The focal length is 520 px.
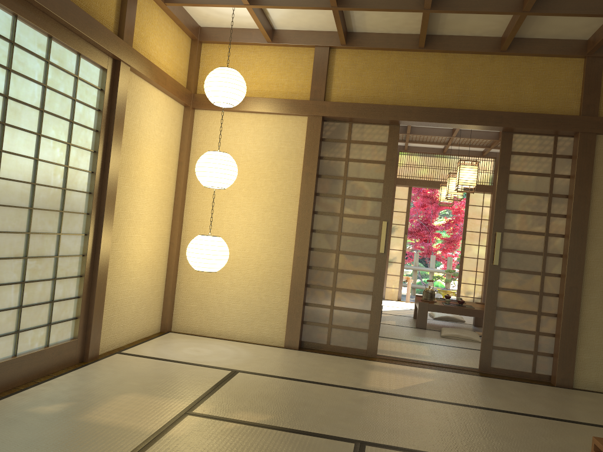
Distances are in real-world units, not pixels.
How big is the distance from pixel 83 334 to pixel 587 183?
4.30m

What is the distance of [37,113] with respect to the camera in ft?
10.3

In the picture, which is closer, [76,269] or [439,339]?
[76,269]

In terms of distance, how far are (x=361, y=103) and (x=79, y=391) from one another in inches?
132

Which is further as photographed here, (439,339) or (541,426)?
(439,339)

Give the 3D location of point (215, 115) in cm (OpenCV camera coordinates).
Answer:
(-86, -110, 520)

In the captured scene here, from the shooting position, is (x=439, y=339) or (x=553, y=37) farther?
(x=439, y=339)

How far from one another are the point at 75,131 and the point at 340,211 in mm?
2514

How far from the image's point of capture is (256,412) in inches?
122

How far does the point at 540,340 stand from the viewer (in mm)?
4733

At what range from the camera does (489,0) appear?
394 cm

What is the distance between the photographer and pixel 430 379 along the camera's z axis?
14.1ft

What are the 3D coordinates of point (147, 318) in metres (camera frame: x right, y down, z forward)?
(-1.42, 0.86, 4.82)

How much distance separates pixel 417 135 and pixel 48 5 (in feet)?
21.3

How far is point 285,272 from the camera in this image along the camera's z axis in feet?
16.5

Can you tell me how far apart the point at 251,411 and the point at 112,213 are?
1.85 m

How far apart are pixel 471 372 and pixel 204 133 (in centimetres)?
341

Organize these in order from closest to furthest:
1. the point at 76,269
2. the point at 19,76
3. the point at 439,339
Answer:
the point at 19,76 → the point at 76,269 → the point at 439,339

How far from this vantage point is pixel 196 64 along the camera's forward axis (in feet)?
17.0

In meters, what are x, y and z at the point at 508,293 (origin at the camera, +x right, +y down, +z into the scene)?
(1.90, 0.62, 4.79)

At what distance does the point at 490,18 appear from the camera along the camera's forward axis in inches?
171

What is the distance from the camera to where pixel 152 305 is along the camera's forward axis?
192 inches

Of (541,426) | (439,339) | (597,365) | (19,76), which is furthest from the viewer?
(439,339)
